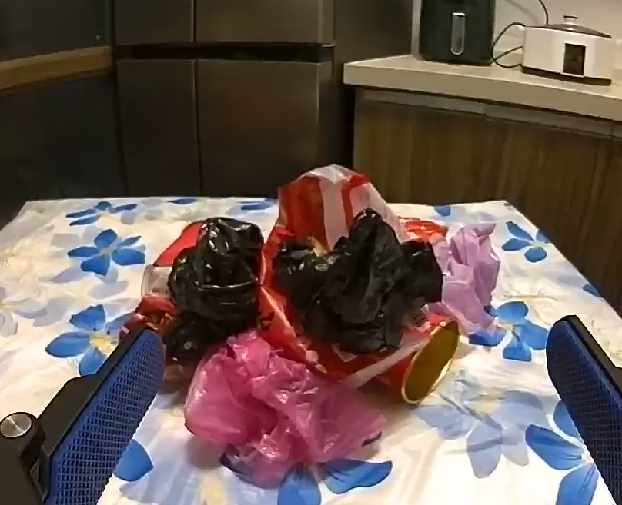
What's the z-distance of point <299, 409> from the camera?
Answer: Its depth is about 0.261 meters.
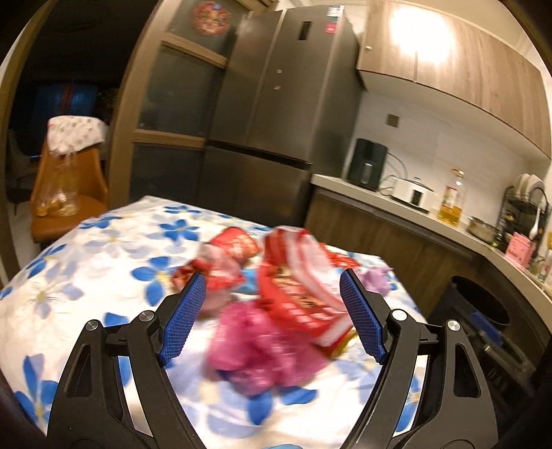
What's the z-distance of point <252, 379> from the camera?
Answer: Its depth is about 0.145 meters.
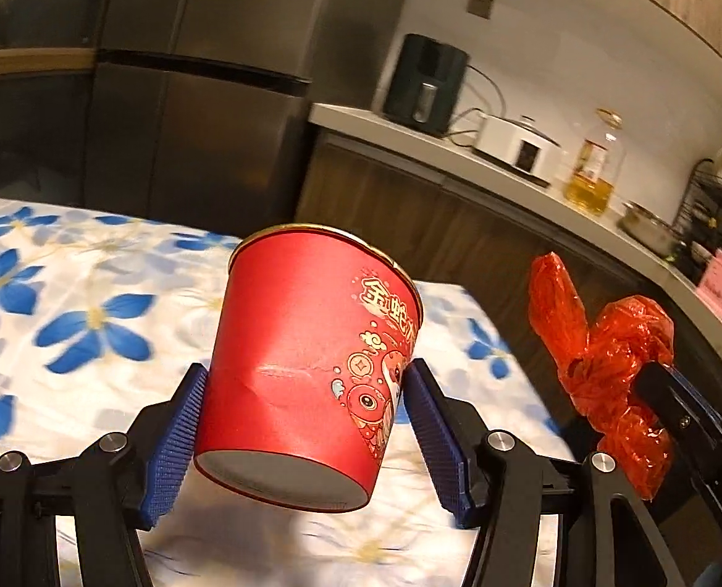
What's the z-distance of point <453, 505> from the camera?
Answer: Its depth is about 0.074 meters.
